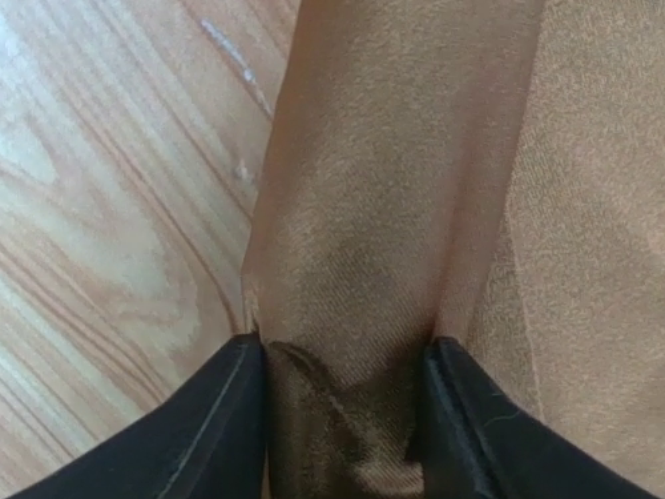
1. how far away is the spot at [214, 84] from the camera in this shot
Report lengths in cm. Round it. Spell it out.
fifteen centimetres
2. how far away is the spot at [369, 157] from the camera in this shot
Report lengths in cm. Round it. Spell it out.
thirteen centimetres
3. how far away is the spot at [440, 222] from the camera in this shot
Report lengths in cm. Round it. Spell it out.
fourteen centimetres
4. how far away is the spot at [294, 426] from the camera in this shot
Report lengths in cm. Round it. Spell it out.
fourteen centimetres
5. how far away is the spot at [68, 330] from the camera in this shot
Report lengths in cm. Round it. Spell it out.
fifteen centimetres
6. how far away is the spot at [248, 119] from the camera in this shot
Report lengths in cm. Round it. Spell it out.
fifteen centimetres
